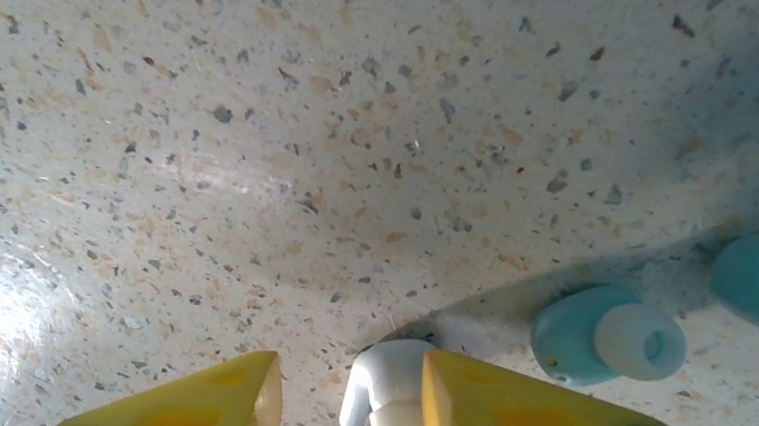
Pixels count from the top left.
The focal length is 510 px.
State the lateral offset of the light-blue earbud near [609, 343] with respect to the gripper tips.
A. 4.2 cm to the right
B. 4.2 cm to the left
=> A. 4.2 cm to the right
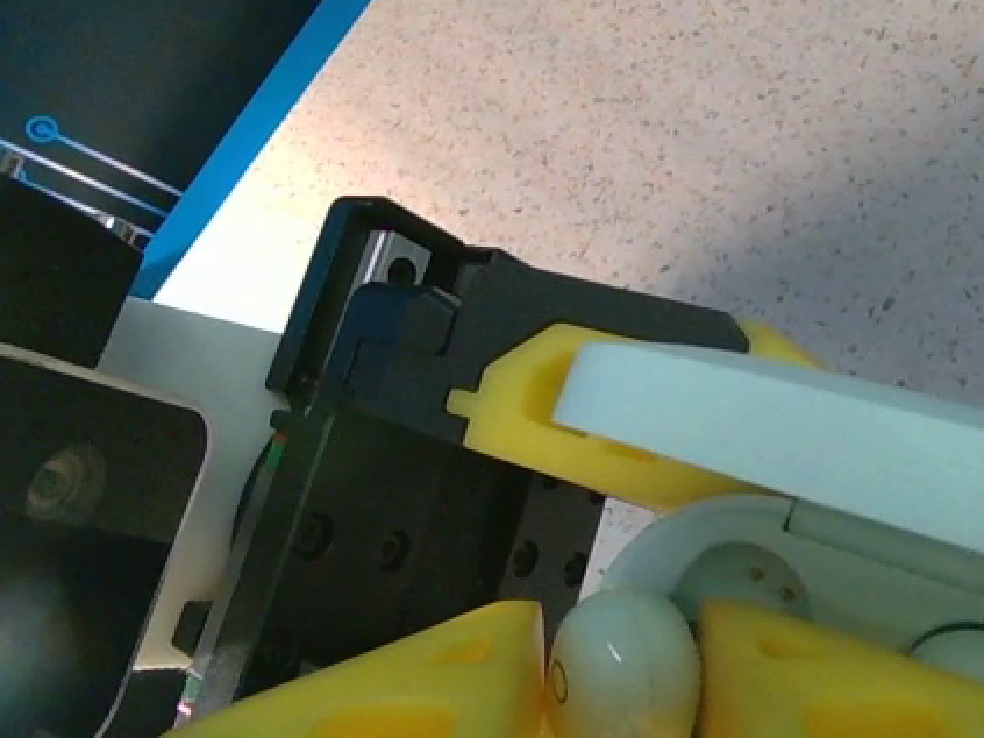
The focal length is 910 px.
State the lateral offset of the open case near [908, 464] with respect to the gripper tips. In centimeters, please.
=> 1.9 cm to the right
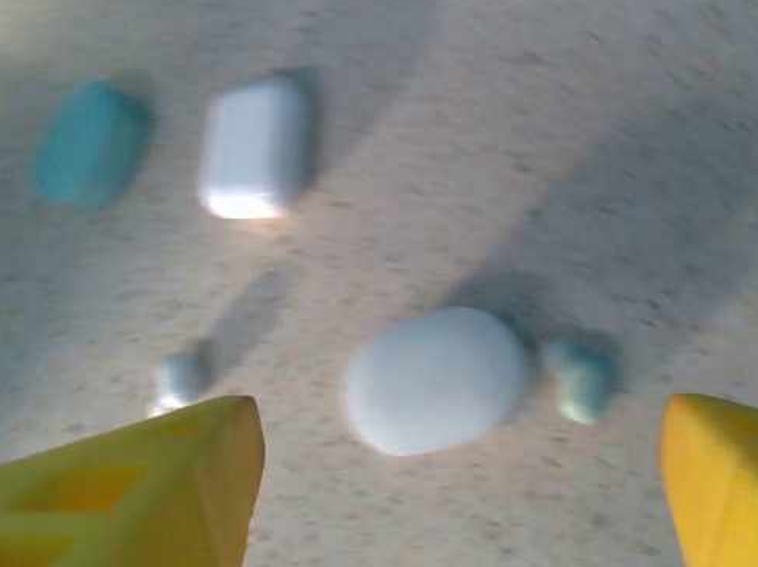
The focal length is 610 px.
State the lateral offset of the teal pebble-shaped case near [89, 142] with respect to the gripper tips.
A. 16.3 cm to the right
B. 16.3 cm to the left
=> B. 16.3 cm to the left
